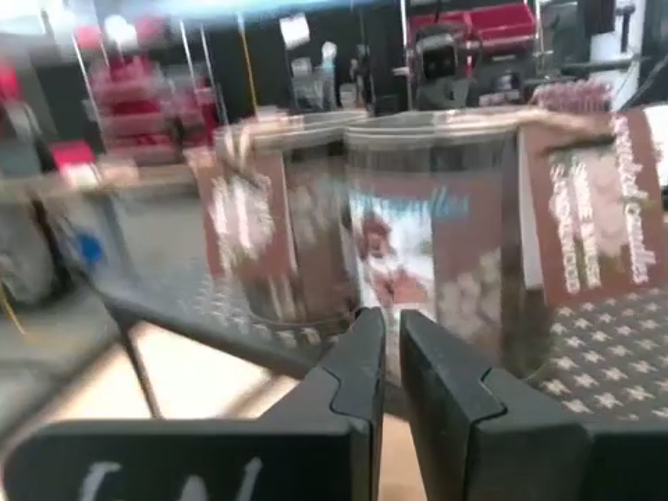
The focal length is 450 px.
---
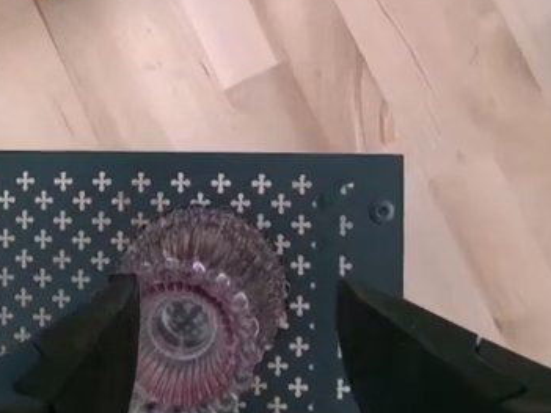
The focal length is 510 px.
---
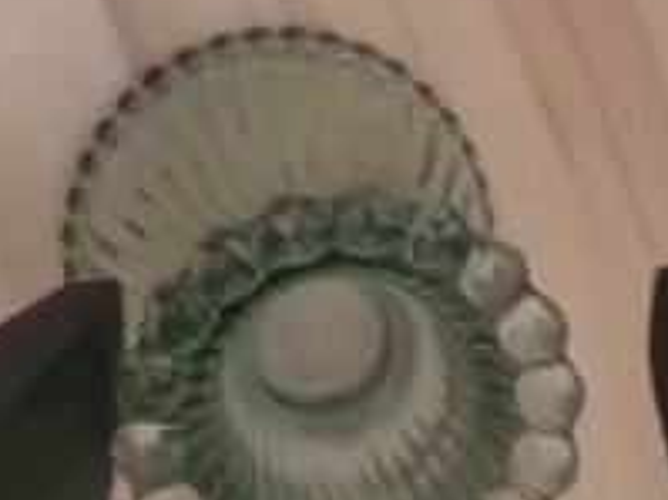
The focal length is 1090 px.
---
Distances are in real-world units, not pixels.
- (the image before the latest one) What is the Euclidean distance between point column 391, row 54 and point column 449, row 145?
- 7.1 centimetres.
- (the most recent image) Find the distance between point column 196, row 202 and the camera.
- 15.8 centimetres.
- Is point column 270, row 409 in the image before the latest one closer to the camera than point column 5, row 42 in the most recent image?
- No.
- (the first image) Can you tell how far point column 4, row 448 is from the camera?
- 36.4 centimetres.
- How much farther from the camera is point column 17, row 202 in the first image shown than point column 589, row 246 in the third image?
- 253.3 centimetres.
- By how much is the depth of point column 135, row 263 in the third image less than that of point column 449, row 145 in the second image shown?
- 19.1 centimetres.
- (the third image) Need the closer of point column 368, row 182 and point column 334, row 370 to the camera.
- Point column 334, row 370.
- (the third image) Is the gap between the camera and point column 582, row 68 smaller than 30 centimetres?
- Yes.
